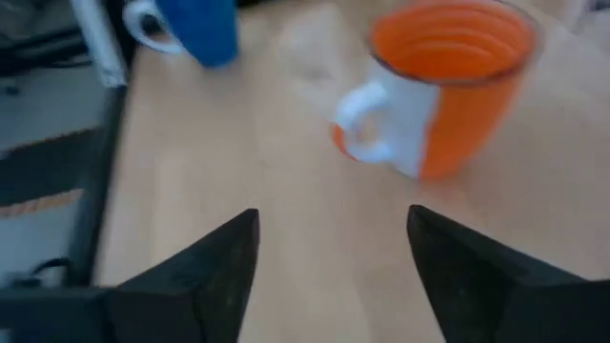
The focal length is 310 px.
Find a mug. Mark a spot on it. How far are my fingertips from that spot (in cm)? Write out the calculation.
Where the fingertips would meet: pixel (334, 225), depth ≈ 10.9 cm
Mug: pixel (454, 47), depth ≈ 20.3 cm
Ahead = object depth - fingertip depth = 20.3 - 10.9 = 9.4 cm
Right of the fingertips ≈ 8.8 cm
Down from the fingertips ≈ -10.1 cm
Distance = sqrt(ahead^2 + right^2 + down^2) = sqrt(9.4^2 + 8.8^2 + (-10.1)^2) = 16.4 cm
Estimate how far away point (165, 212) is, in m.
0.259
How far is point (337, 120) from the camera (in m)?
0.185
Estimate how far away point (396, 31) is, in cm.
19.7
